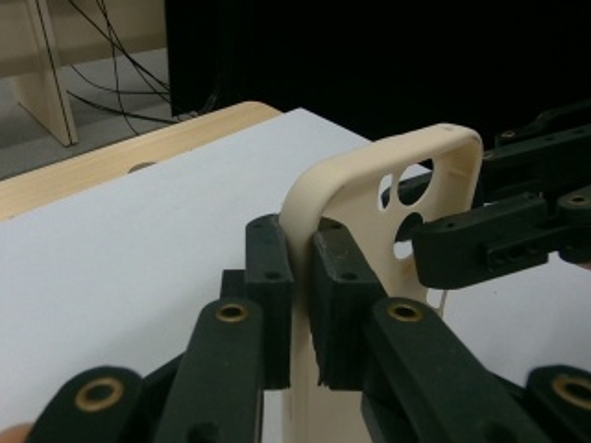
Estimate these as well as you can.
<question>Checking: how far is point (289, 163) from point (6, 401) (metres)? Digits only.</question>
<answer>0.34</answer>
<question>I want to know how far point (6, 407) is from the camera. Measure in metres. Digits only.</question>
<answer>0.22</answer>
<question>Assess if point (270, 87) is at a larger distance from the camera than point (571, 168). Reply YES or NO.</question>
<answer>YES.</answer>
<question>Do you think point (30, 314) or point (289, 163) is closer to the camera?</question>
<answer>point (30, 314)</answer>
<question>Which has more distance from the camera: point (6, 401) or point (102, 120)?</question>
<answer>point (102, 120)</answer>
<question>Tell me the distance between point (571, 168) and point (6, 407). Measure in metres. Digits only.</question>
<answer>0.32</answer>
